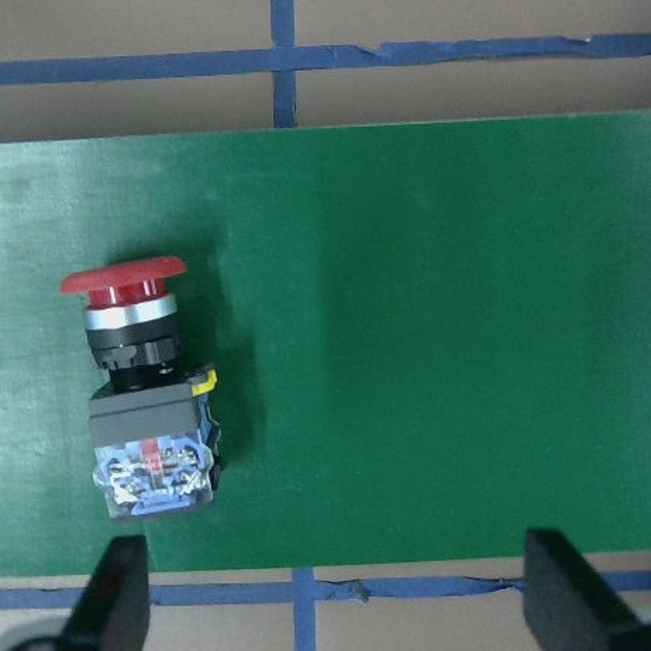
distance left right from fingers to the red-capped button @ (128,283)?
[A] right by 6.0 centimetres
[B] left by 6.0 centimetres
B
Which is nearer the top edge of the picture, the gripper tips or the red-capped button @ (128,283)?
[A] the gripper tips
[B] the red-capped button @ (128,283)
B
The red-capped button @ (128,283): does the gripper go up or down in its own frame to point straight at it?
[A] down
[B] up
B
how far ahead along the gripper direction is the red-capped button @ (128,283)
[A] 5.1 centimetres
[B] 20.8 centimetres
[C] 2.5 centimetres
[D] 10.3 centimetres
A
